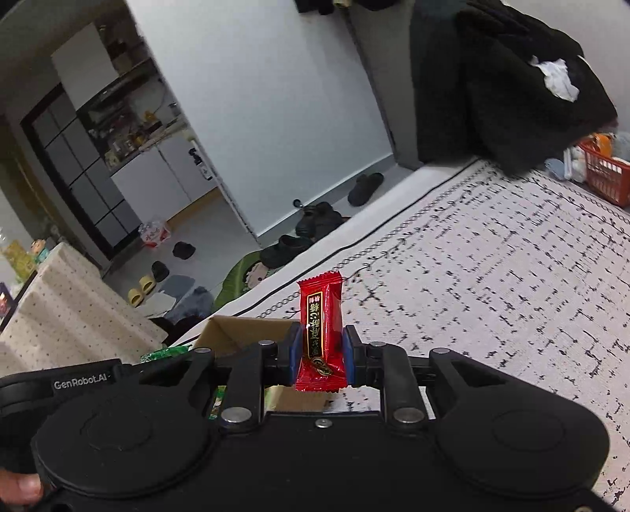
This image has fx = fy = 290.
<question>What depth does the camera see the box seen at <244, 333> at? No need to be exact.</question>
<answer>Around 34 centimeters.</answer>
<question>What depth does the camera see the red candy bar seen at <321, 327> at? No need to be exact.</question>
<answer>Around 14 centimeters.</answer>
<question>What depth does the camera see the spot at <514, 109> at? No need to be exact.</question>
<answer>Around 38 centimeters.</answer>
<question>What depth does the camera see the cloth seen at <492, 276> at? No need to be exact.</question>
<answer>Around 32 centimeters.</answer>
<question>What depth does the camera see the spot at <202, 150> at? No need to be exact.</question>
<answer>Around 118 centimeters.</answer>
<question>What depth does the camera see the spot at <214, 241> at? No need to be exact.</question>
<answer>Around 173 centimeters.</answer>
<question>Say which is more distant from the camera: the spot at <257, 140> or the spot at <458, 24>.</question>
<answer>The spot at <257, 140>.</answer>
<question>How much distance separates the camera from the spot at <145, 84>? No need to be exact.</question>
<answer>Around 195 centimeters.</answer>
